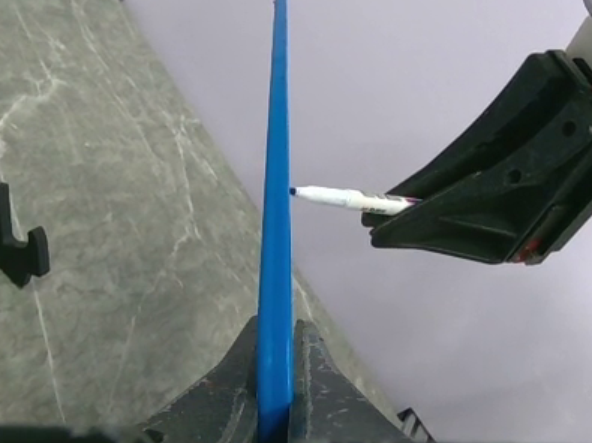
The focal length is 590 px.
Camera distance of point (200,436) in millimetres?
75 mm.
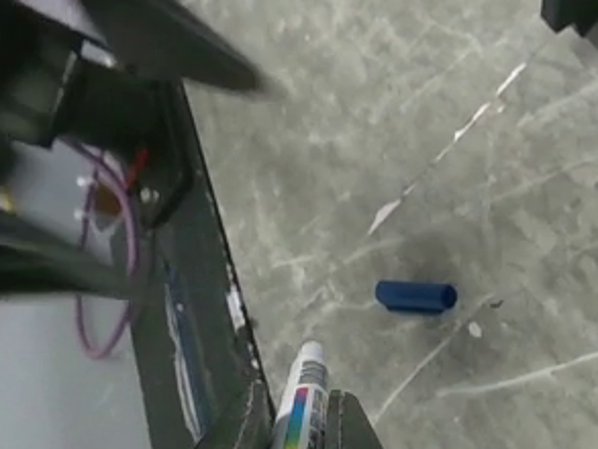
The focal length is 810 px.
Camera distance of point (217,168) in millimetres?
543 mm.
